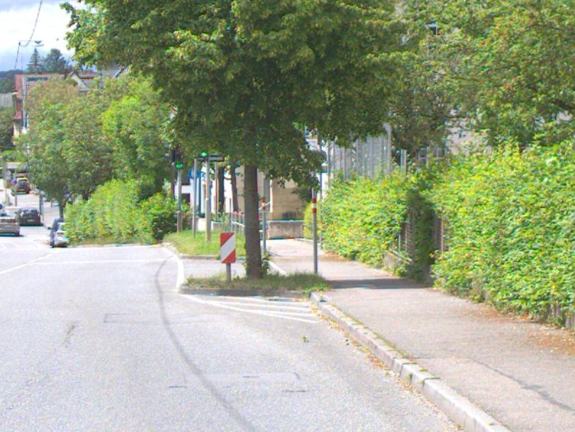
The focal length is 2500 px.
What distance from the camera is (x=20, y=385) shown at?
69.4 feet

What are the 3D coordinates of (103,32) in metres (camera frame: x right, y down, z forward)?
(-3.09, -3.06, 41.93)

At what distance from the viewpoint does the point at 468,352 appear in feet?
76.9

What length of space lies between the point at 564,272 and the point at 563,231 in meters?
0.61

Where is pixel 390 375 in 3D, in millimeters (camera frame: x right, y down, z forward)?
(911, 1405, 22195)

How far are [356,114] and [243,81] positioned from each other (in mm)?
2935

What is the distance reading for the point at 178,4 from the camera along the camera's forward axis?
41008 mm

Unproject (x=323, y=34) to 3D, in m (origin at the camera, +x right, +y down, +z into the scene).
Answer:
(0.57, -2.86, 39.88)

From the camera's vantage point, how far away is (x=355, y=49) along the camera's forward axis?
40780mm

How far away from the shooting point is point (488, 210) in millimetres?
34204

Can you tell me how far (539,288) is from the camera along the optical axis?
2749 centimetres

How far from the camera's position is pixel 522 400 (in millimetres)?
17921

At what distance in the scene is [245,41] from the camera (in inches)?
1581

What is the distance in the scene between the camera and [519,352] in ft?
75.5
